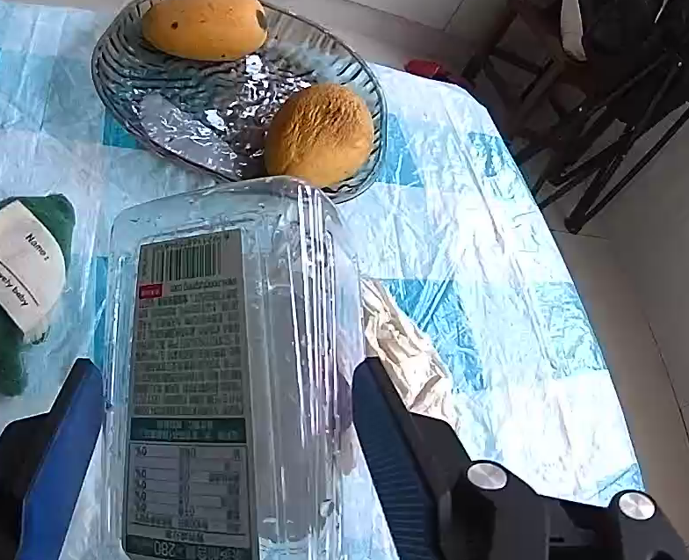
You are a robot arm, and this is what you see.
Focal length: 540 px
For this image, determine the depth of the spot at pixel x=60, y=171. Round it.
=> Roughly 7 inches
Tell me the distance between the spot at pixel x=452, y=18 and the spot at pixel x=95, y=554. Round it.
=> Roughly 55 inches
The spot at pixel x=95, y=554 — depth? Round it.
=> Roughly 5 inches
